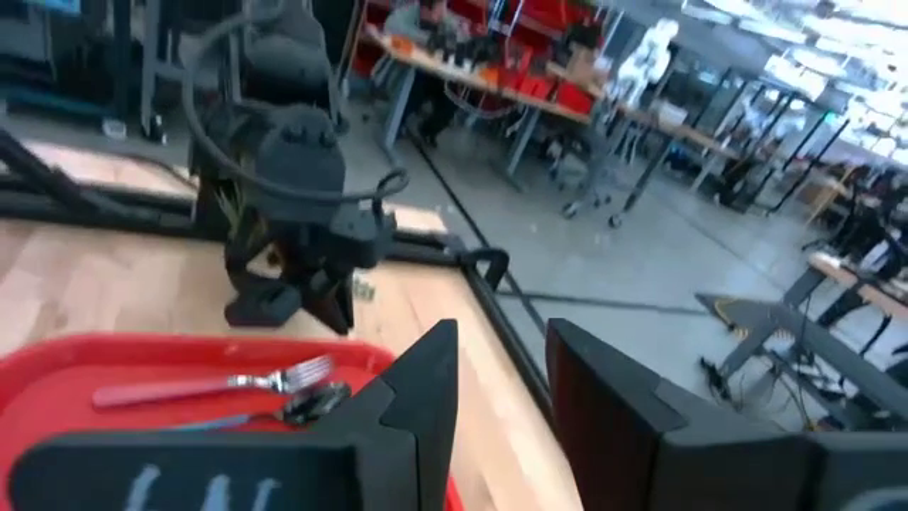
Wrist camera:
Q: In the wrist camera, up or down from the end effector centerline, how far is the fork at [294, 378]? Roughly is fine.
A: A correction of 21 centimeters down.
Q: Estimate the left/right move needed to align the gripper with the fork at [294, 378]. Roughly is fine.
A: I'd say 17 centimeters left.
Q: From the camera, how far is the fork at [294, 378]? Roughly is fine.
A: Estimated at 44 centimeters.
